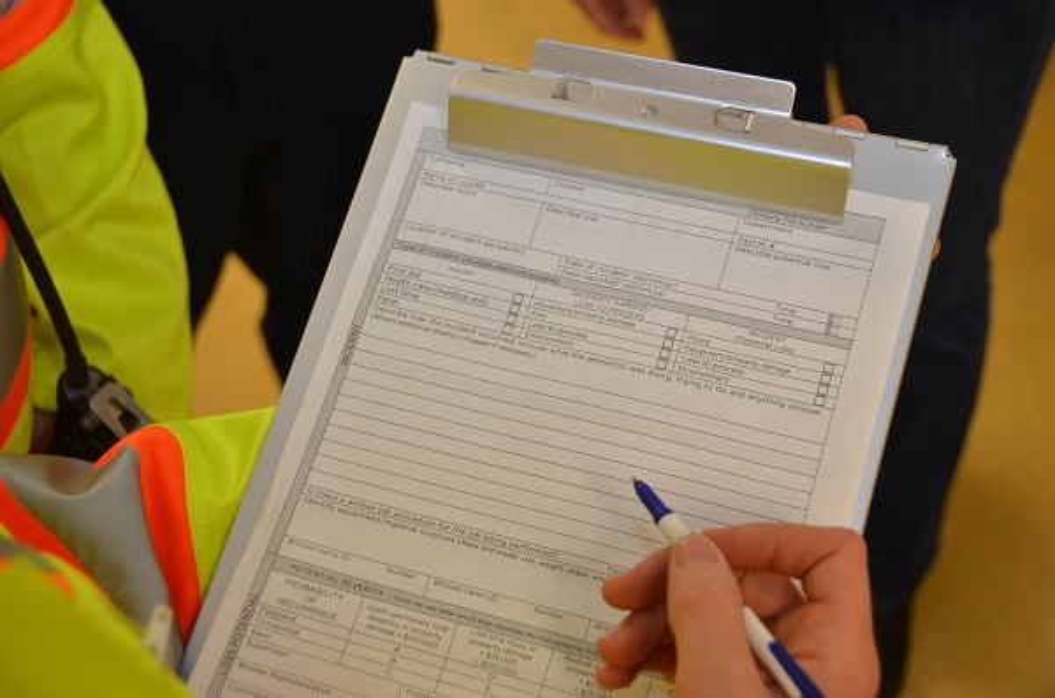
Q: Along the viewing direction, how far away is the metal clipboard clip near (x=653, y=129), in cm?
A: 81.1
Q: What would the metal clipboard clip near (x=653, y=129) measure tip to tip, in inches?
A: 6.4
